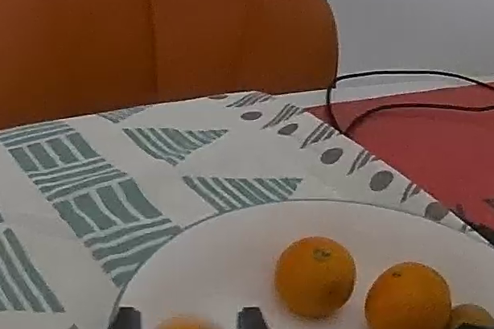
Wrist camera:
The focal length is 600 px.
So the gripper opens to 3 in. Is the small orange at 316,269 too wide for it? -> no
The small orange at 316,269 is the destination. Which way should the white plate at 213,273 be pushed: left or right? -> right
